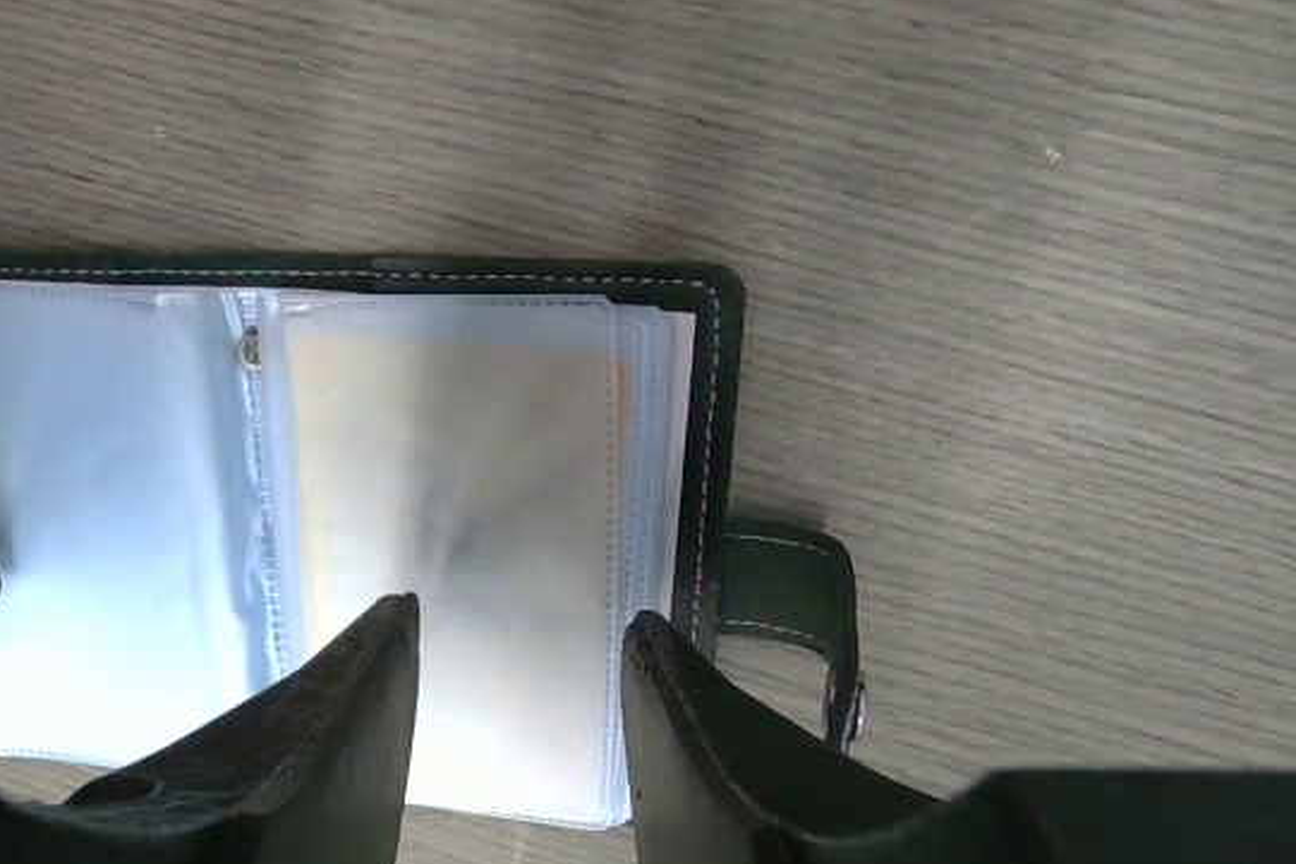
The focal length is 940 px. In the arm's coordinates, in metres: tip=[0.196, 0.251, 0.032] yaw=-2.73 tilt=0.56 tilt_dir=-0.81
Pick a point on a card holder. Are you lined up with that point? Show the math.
Card holder: at (85, 410)
Spot straight below the gripper: (530, 599)
Offset right in the picture ≈ -0.079 m
Offset up in the picture ≈ 0.029 m
Picture right, in the arm's axes = (cos(yaw), sin(yaw)) = (cos(-2.73), sin(-2.73)) = (-0.916, -0.400)
Picture up, in the arm's axes = (-sin(yaw), cos(yaw)) = (0.400, -0.916)
Move = offset right * picture right + offset up * picture up = -0.079 * (-0.916, -0.400) + 0.029 * (0.400, -0.916) = (0.084, 0.005) m
Target = tip + move = (0.196, 0.251) + (0.084, 0.005) = (0.280, 0.256) m
Distance to move = sqrt(0.084^2 + 0.005^2) = 0.084 m
Lined up (within 0.02 m)? 0.084 >= 0.02, so no
